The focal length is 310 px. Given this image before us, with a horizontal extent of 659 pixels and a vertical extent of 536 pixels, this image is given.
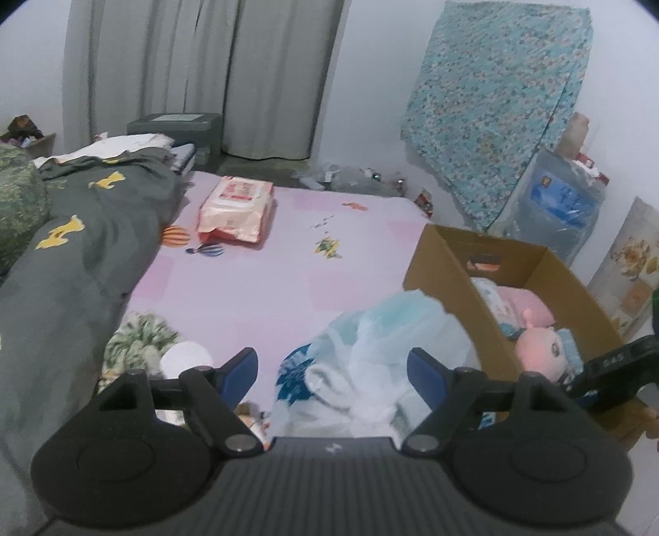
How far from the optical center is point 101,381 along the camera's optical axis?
0.789 feet

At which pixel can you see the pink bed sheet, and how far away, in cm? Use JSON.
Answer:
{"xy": [264, 285], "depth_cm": 43.6}

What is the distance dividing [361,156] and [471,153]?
0.988 metres

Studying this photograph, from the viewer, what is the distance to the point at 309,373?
27.6 centimetres

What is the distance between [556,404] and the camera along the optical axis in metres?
0.068

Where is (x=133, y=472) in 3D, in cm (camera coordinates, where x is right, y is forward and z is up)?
(-4.0, 4.2, -3.8)

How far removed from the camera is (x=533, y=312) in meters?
0.452

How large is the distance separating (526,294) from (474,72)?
143.3 cm

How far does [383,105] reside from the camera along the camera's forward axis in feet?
6.348

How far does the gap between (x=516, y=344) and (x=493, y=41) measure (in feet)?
5.188

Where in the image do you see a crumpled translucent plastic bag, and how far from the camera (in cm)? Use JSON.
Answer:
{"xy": [371, 351], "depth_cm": 25.5}

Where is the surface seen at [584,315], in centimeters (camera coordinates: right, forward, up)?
(42.9, 39.1, -6.3)

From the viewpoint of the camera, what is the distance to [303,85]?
1983 mm

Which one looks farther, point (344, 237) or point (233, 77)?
point (233, 77)

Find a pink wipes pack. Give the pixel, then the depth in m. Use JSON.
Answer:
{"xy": [235, 210], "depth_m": 0.486}

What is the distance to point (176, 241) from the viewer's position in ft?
1.497

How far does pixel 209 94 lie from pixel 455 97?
68.89 inches

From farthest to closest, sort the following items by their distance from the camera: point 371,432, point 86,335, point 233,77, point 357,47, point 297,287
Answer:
point 233,77 → point 357,47 → point 297,287 → point 86,335 → point 371,432

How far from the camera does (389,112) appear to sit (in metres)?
1.963

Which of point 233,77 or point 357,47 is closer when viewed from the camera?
point 357,47
